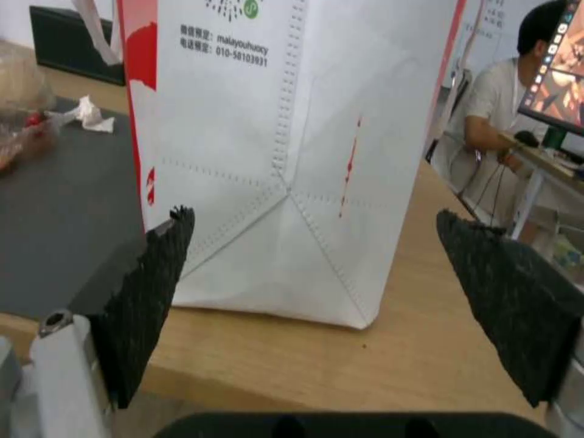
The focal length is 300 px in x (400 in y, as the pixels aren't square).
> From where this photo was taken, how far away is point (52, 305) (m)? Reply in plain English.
That's 0.245 meters.
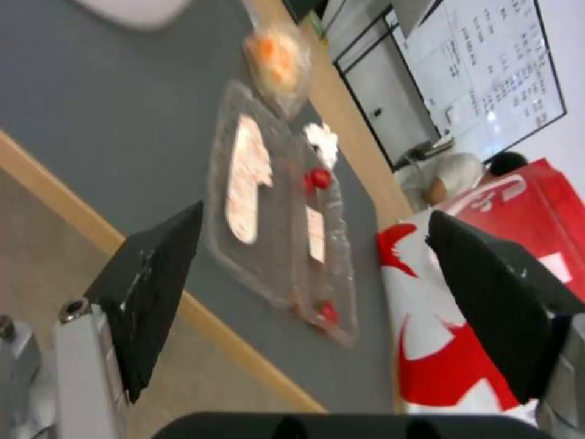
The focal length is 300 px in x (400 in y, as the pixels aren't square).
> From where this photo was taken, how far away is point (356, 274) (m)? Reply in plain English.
That's 0.448 meters.
